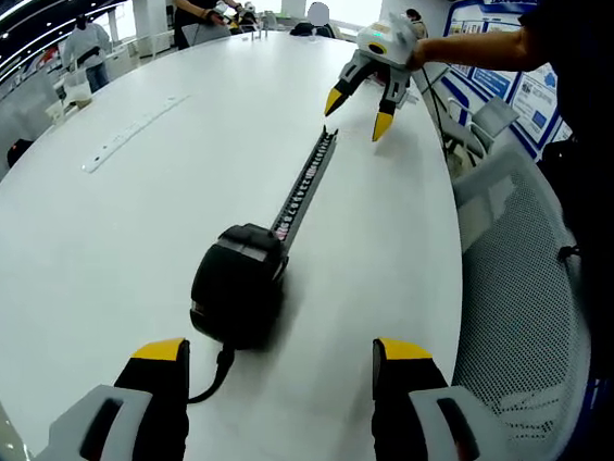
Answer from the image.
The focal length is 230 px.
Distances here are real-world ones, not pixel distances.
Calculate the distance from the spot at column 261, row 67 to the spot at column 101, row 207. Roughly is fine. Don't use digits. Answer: twenty-five inches
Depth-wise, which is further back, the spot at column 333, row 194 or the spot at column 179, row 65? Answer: the spot at column 179, row 65
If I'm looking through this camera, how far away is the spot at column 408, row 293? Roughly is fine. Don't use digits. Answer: nine inches
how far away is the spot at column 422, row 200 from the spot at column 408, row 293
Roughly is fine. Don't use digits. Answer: six inches
